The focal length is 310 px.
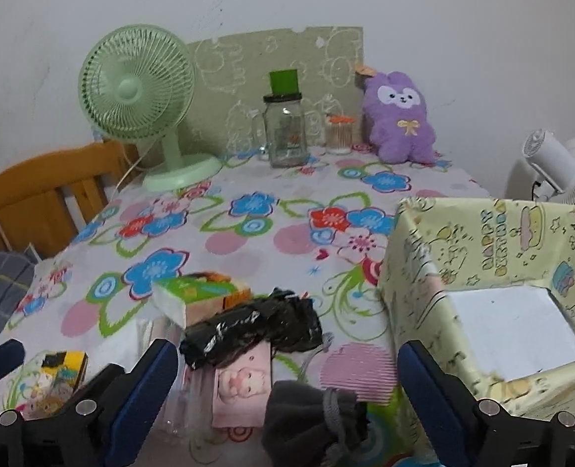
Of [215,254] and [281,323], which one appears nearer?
[281,323]

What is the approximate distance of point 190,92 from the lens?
1.492ft

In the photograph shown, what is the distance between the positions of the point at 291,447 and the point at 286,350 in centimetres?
9.1

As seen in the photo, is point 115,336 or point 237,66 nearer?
point 115,336

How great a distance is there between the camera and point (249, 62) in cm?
59.3

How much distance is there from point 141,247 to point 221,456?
302mm

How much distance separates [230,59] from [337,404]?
66.8 cm

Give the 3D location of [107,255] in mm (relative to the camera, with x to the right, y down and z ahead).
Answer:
(-250, 26, 372)

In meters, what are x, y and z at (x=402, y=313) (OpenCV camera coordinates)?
(0.073, 0.050, 0.180)

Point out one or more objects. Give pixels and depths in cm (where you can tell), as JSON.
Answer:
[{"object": "pink printed packet", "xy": [239, 387], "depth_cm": 18.6}, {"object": "yellow paper-covered box", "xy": [513, 312], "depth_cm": 21.0}, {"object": "grey knit pouch", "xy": [315, 422], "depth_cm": 14.0}, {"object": "black crumpled bag", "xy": [250, 326], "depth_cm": 19.7}, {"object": "white fan", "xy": [573, 173]}]

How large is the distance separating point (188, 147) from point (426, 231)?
2.050 ft

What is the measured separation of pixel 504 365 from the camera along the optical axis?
0.171 meters

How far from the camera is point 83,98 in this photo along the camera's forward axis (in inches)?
16.37

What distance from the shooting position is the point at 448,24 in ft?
1.689

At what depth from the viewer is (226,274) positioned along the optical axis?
314 millimetres

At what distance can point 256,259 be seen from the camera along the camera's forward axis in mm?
330

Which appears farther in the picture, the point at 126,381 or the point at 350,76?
the point at 350,76

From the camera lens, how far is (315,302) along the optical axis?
0.868 feet
